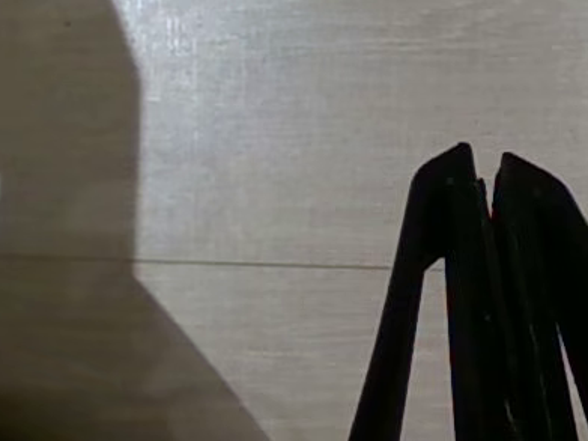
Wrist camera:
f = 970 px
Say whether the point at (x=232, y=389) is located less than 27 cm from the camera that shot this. No
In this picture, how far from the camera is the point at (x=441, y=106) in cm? 47.3 cm
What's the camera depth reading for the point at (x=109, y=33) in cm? 48.6 cm
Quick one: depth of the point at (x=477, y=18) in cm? 46.2 cm
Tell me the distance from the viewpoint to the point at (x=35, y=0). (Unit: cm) 48.7 cm
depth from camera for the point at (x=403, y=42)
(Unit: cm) 46.9 cm
